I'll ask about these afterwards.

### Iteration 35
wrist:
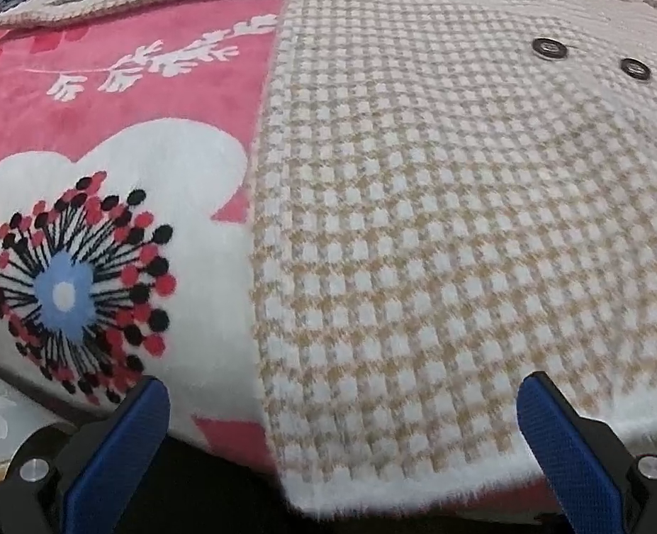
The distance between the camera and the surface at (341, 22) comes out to 10.8 inches.
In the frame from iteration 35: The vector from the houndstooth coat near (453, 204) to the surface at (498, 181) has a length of 1.2 inches.
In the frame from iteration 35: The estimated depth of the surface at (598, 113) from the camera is 8.0 inches.

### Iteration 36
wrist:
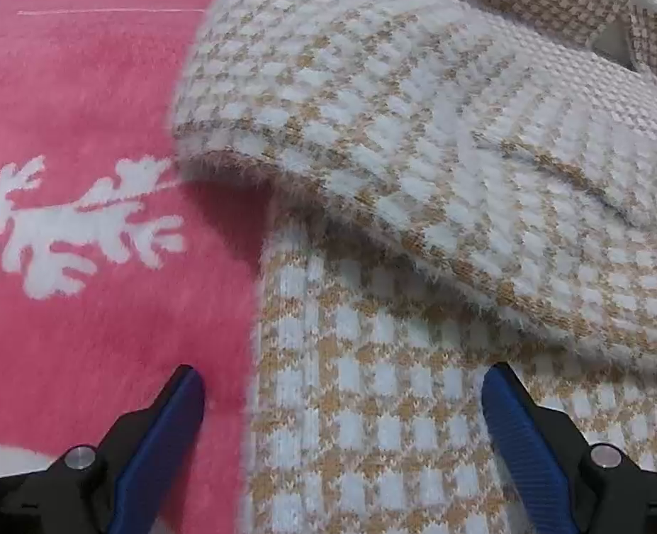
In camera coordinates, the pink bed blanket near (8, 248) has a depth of 4.8 inches.
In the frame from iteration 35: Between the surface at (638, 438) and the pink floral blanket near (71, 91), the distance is 15.9 inches.
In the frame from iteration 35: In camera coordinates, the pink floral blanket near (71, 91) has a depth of 10.7 inches.
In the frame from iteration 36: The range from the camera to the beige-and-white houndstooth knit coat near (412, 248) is 4.5 inches.
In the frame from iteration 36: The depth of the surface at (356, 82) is 5.1 inches.
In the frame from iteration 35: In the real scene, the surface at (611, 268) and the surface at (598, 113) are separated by 3.8 inches, point to point.
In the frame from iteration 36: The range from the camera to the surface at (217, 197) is 5.8 inches.
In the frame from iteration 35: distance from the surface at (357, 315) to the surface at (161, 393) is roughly 3.6 inches
